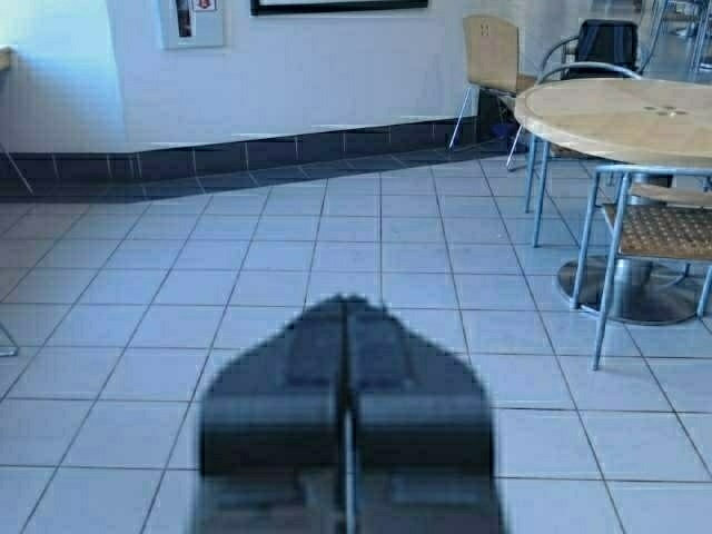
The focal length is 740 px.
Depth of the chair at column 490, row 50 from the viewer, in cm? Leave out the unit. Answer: 346.0
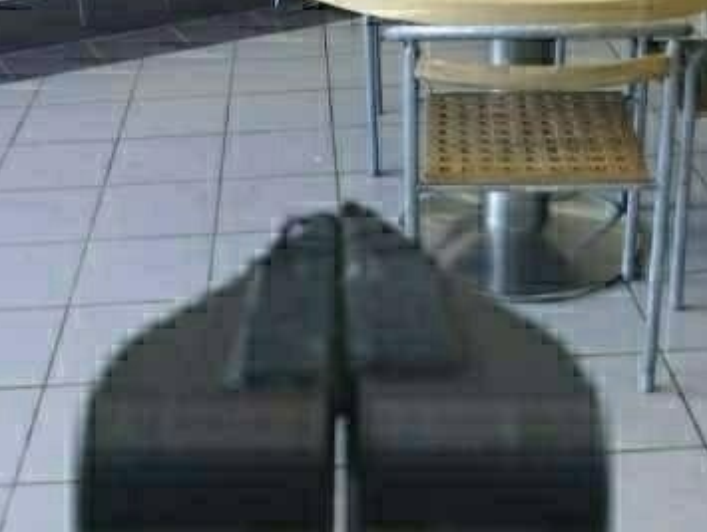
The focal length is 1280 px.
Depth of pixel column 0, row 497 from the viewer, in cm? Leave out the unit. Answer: 195.6
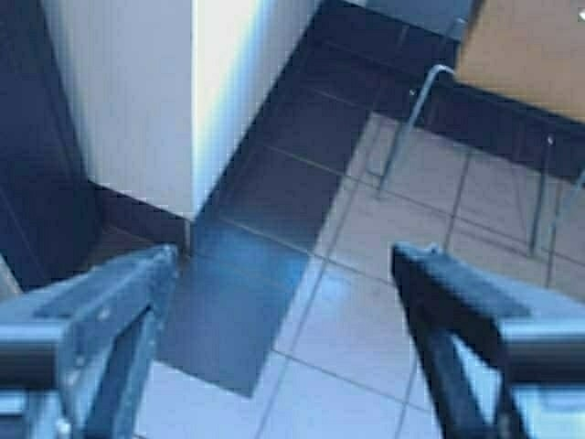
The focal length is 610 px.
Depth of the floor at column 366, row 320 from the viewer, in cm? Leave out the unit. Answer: 144.4
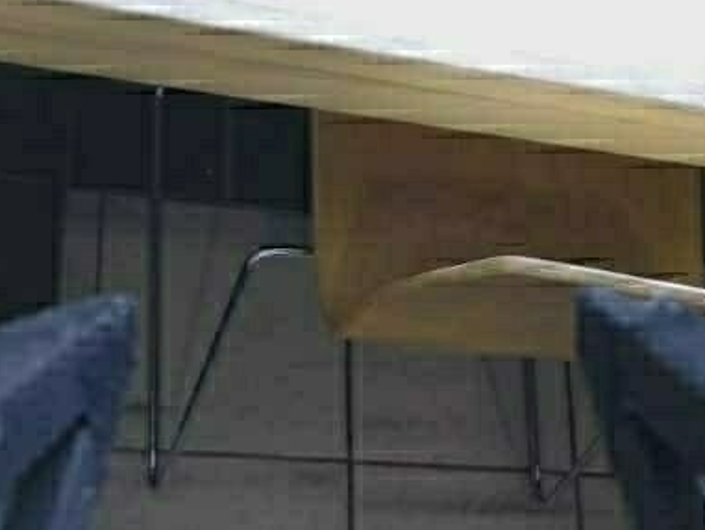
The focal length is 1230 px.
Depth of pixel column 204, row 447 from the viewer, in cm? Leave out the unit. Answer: 124.1
